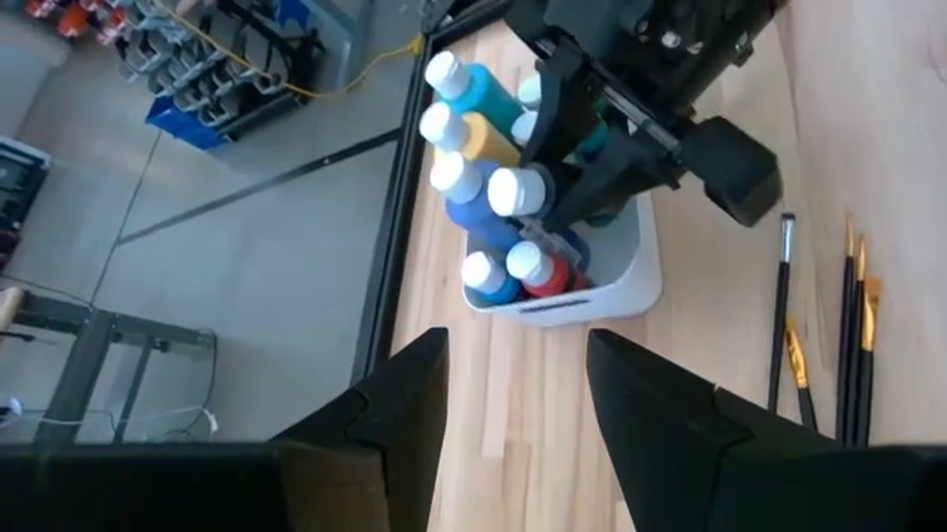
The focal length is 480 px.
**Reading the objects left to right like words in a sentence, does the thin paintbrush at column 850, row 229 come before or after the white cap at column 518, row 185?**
after

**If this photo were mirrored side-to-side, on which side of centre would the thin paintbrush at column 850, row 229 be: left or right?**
left

